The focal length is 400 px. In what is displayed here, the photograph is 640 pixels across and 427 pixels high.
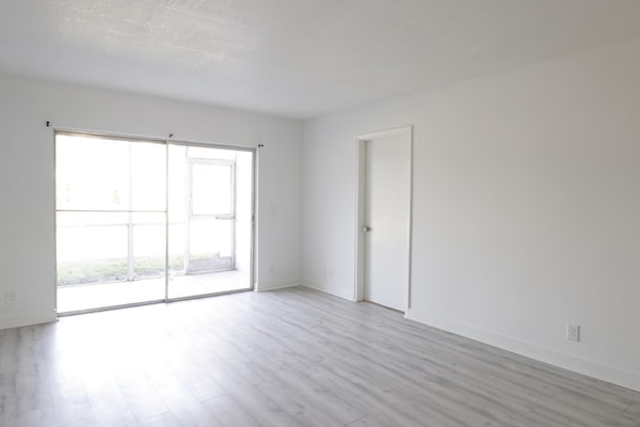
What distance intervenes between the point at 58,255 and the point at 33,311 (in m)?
0.83

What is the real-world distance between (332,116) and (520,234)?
3.08 meters

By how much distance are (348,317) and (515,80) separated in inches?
118

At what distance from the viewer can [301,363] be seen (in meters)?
3.37

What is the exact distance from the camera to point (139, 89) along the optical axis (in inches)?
180

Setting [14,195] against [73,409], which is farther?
[14,195]

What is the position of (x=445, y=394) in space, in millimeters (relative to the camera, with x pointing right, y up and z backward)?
(889, -1284, -2880)

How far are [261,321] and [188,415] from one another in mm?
1961

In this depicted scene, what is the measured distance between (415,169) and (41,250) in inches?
166

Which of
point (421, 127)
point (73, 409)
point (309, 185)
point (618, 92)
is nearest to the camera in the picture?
point (73, 409)

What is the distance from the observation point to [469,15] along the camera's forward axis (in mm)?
2662

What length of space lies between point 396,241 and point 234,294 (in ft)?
8.02

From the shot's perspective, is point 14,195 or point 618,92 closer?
point 618,92

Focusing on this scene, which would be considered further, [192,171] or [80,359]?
[192,171]

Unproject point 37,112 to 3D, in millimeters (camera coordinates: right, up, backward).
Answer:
(-3011, 1076, -4234)

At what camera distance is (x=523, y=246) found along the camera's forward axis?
3.67 meters

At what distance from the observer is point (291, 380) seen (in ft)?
9.99

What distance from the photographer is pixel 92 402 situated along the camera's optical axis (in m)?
2.66

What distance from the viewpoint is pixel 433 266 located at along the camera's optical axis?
175 inches

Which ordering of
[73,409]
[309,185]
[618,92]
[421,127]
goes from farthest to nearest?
[309,185], [421,127], [618,92], [73,409]

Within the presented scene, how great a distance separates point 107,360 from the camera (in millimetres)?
3355

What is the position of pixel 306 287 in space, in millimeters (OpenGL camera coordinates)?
(-209, -1151, -6253)

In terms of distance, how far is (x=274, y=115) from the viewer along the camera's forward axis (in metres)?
5.99
